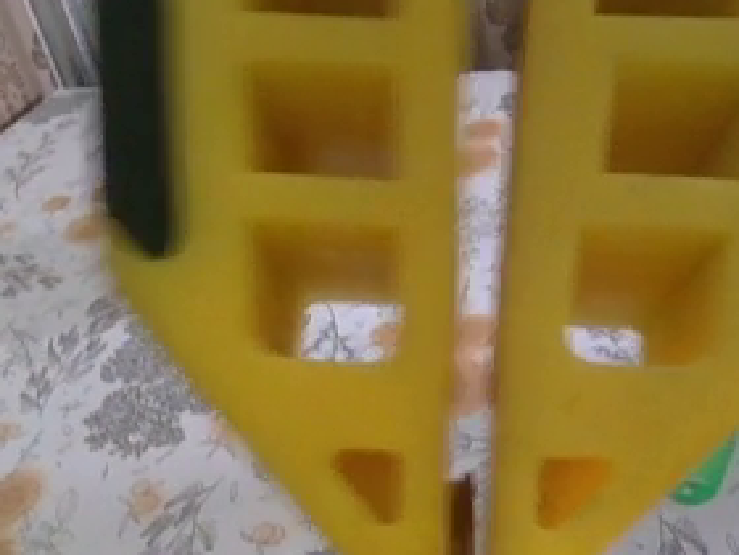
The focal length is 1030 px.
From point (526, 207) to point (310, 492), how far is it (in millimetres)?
26

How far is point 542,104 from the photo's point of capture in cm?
6.9

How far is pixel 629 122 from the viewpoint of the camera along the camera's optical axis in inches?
2.95

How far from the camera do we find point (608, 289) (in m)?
0.081

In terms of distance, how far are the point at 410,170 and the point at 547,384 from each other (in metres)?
0.018

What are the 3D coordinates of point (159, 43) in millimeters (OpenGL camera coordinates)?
(-14, 16, -71)

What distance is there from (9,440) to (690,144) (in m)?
0.472

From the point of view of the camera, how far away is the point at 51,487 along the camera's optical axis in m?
0.462

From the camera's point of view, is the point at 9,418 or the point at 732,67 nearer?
the point at 732,67

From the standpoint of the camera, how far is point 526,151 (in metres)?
0.070

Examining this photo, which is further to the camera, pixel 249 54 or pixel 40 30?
pixel 40 30

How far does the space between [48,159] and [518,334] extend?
29.33 inches

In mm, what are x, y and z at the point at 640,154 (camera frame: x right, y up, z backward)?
(21, 10, -79)

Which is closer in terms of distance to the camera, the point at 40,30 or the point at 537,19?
the point at 537,19

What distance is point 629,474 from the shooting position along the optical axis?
0.072m

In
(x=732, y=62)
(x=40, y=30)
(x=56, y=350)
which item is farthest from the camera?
(x=40, y=30)

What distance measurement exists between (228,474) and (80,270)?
0.226 metres

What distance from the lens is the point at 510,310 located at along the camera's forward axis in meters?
0.071

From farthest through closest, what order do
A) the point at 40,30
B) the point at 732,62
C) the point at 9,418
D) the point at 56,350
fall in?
the point at 40,30
the point at 56,350
the point at 9,418
the point at 732,62

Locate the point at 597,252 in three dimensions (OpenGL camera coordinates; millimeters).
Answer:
(17, 2, -74)

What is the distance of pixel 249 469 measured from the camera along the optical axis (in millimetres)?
446

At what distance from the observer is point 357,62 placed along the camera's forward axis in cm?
7.0

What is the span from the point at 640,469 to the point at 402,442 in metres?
0.017
